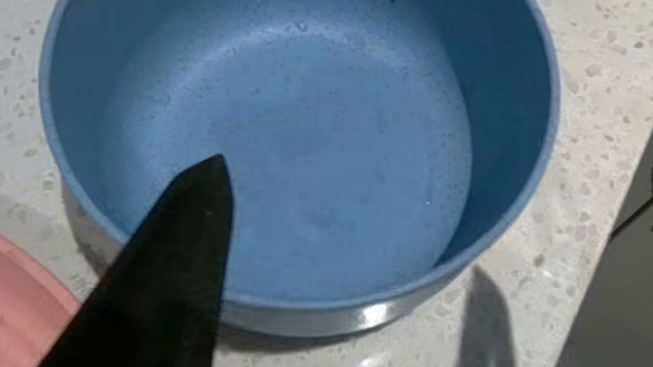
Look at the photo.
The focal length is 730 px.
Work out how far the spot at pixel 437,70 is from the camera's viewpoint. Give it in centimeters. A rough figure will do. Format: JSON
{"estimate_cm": 24}
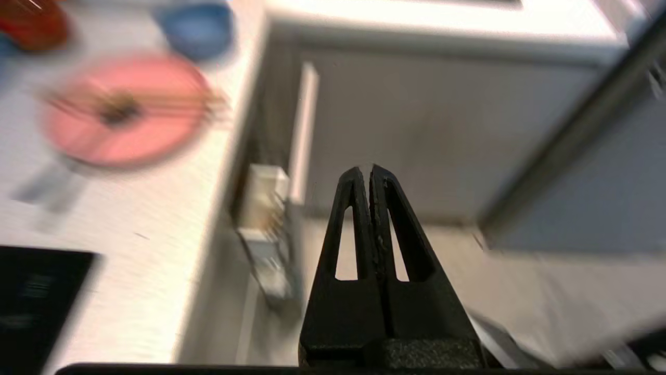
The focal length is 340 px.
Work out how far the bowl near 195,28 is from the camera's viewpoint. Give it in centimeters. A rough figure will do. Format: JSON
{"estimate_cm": 54}
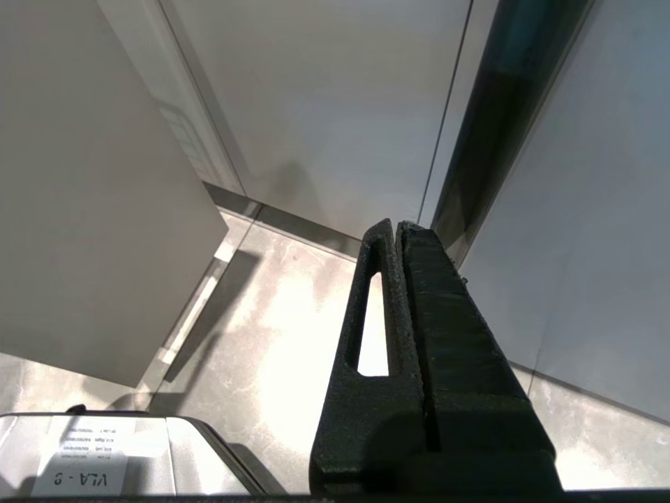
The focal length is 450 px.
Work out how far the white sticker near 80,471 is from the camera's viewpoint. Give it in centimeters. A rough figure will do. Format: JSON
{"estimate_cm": 52}
